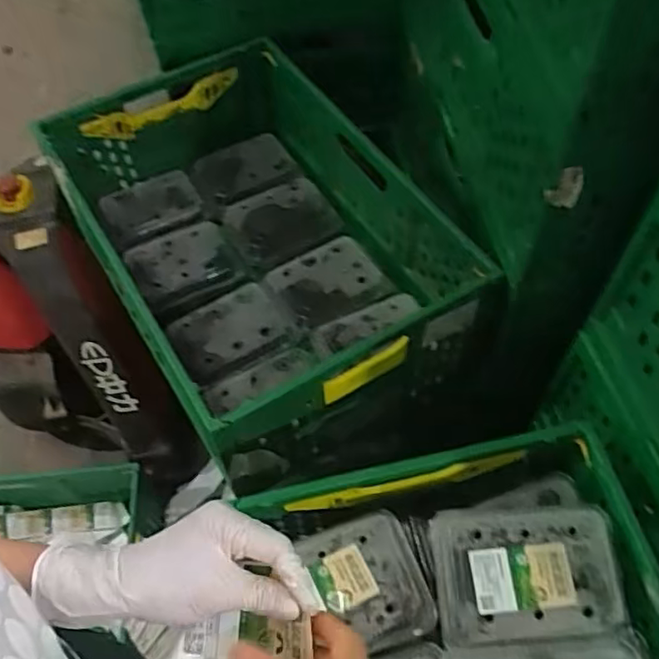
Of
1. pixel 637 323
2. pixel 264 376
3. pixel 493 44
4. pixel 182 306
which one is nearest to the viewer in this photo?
pixel 637 323

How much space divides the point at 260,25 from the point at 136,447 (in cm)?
79.6

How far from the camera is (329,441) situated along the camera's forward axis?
82.3 centimetres

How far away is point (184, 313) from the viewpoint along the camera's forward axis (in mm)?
938

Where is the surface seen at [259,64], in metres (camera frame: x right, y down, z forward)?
(-0.111, -0.412, 1.046)

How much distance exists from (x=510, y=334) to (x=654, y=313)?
0.769 feet

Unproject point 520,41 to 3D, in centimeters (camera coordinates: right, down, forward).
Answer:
(19.4, -29.0, 67.7)

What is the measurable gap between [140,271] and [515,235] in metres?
0.55

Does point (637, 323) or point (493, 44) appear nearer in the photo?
point (637, 323)

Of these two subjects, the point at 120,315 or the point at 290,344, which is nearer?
the point at 290,344

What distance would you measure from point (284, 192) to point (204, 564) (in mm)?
802

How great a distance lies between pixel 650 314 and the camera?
58.2cm

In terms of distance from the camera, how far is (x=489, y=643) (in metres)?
0.55

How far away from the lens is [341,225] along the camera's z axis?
1.04m

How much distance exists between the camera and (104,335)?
1.09 metres

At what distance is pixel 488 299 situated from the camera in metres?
0.77

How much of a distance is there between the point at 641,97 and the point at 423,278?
42.7 centimetres

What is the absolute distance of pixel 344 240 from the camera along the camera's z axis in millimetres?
1001

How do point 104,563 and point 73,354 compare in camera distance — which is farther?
point 73,354

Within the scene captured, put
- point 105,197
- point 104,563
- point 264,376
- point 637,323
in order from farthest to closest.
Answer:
point 105,197, point 264,376, point 637,323, point 104,563

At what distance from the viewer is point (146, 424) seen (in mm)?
1218

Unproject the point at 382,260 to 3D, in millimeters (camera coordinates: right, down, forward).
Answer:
(81, -105, 994)

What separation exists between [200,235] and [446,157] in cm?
39.4
